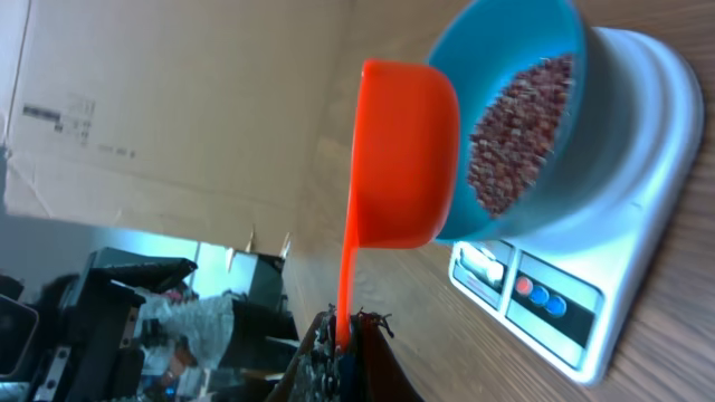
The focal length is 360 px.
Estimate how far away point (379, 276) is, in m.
0.514
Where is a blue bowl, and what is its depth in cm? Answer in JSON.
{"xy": [507, 32], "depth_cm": 25.8}
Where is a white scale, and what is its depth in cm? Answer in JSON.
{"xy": [552, 279], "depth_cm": 24.4}
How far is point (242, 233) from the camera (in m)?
1.007
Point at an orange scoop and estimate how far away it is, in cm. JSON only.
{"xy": [406, 141], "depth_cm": 9.9}
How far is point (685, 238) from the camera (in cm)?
19.9
